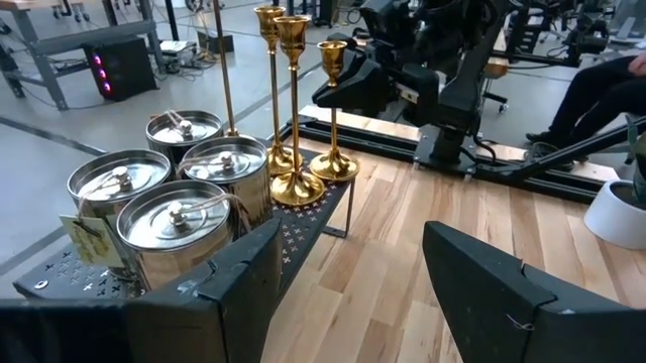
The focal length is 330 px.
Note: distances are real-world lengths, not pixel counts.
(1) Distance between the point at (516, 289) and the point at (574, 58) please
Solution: About 2.11 meters.
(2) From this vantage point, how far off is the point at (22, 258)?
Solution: About 1.47 meters.
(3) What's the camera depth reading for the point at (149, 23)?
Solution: About 3.49 meters.
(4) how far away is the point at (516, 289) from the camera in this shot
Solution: About 0.06 meters.
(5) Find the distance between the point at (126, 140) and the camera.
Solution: About 2.42 meters.
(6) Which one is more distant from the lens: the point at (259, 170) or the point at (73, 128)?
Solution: The point at (73, 128).
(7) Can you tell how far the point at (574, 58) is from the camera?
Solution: About 1.64 meters.
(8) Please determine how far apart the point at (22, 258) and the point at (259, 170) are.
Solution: About 1.80 meters.
